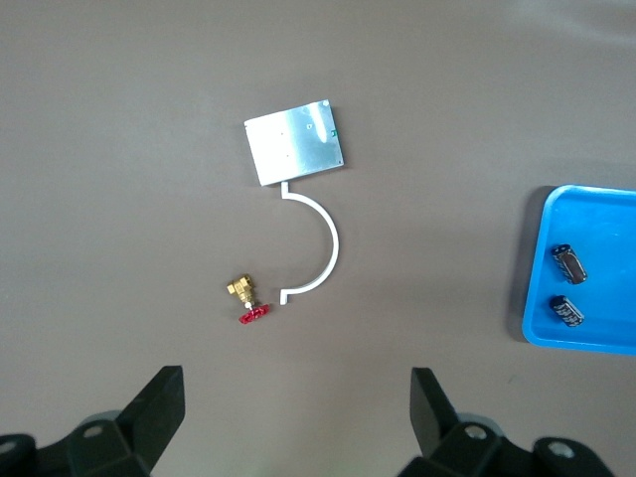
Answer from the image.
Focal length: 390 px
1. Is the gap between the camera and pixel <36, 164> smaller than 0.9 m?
Yes
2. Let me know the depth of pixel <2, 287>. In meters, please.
0.654
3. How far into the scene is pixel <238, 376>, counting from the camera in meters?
0.674
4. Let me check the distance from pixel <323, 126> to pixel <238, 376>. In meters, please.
0.444
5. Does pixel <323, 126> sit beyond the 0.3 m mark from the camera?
Yes
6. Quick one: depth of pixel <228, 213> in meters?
0.631
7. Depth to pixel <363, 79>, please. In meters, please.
0.597
